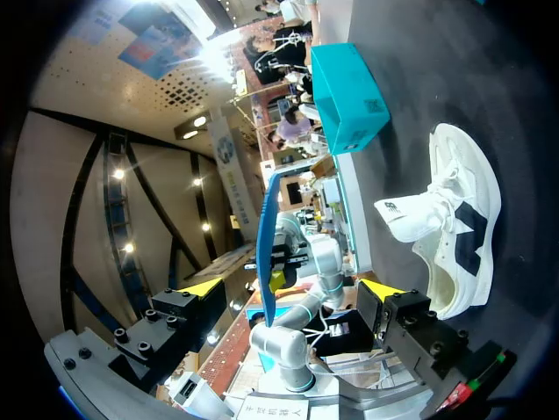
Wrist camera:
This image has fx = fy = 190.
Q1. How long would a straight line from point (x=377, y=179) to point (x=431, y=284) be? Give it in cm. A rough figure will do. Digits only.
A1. 49

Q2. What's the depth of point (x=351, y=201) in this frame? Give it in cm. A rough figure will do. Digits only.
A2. 136

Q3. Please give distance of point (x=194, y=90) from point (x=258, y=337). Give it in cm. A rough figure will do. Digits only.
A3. 725

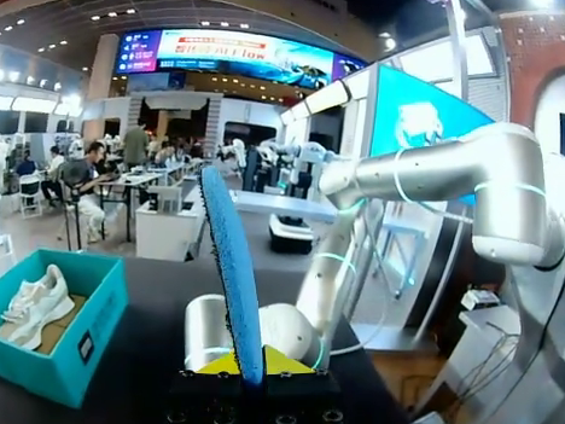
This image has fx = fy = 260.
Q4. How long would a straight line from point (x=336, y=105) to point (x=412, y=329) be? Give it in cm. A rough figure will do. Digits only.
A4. 482

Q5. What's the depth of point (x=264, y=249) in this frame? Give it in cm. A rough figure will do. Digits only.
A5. 323

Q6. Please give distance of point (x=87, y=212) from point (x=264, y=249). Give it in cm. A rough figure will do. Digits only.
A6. 223

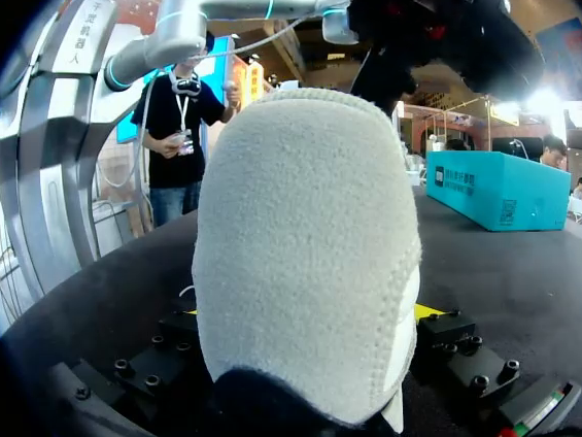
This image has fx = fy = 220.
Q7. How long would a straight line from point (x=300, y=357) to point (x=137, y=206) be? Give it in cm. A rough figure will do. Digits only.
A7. 223

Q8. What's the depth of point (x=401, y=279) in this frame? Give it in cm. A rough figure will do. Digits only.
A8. 4

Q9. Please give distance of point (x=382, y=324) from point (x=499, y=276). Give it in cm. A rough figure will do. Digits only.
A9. 23

